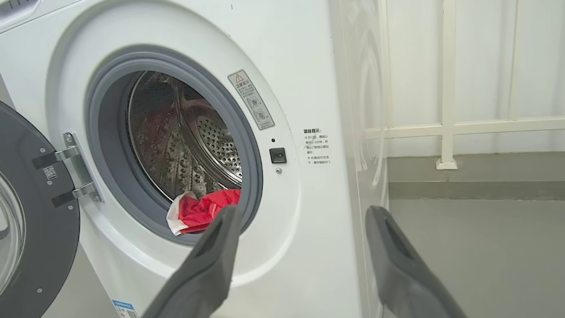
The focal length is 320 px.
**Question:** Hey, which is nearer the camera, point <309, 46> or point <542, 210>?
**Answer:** Point <309, 46>.

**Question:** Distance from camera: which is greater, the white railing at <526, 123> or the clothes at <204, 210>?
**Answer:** The white railing.

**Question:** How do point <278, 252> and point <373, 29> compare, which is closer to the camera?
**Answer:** Point <278, 252>.

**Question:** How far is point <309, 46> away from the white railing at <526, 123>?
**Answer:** About 96.4 centimetres.

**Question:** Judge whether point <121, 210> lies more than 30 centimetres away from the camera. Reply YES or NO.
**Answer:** YES.

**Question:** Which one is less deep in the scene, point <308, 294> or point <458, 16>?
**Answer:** Point <308, 294>.

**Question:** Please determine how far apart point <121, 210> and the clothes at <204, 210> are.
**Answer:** About 14.6 centimetres.

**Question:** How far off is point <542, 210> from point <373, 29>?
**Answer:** About 83.0 centimetres.

